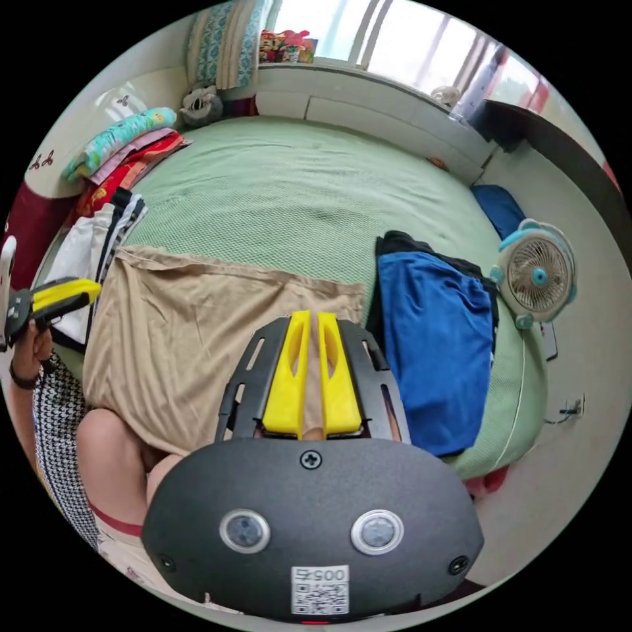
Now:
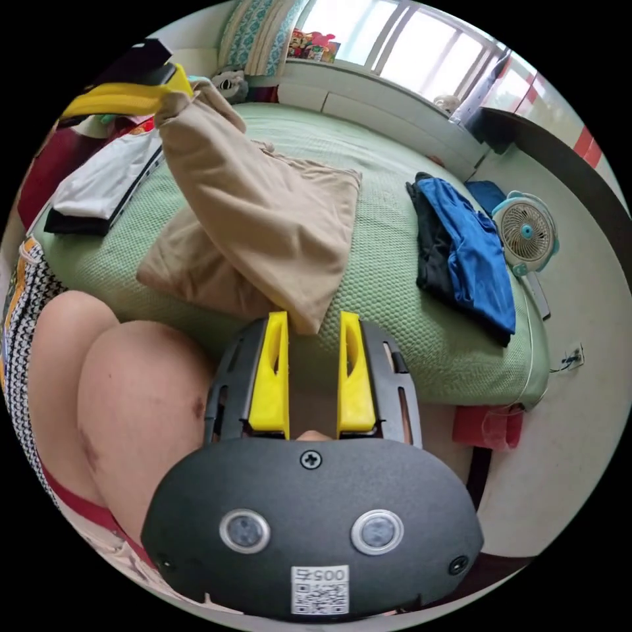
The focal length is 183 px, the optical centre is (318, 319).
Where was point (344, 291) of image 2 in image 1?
hidden
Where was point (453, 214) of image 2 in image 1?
[404, 338]
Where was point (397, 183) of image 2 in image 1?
[363, 239]
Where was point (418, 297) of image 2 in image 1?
hidden
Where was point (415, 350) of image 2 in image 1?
hidden
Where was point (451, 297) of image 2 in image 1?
hidden
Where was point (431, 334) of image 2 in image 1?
hidden
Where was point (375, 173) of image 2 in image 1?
[334, 229]
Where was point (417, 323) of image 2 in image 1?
hidden
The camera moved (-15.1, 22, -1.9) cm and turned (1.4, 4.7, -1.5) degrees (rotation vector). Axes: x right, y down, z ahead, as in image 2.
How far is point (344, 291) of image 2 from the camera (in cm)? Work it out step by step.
Match in image 1: hidden, so can't triangulate
Depth ≈ 22.7 cm
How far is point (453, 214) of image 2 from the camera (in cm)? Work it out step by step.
Match in image 1: (404, 338)
Lens distortion: too large to triangulate
Depth ≈ 24.7 cm
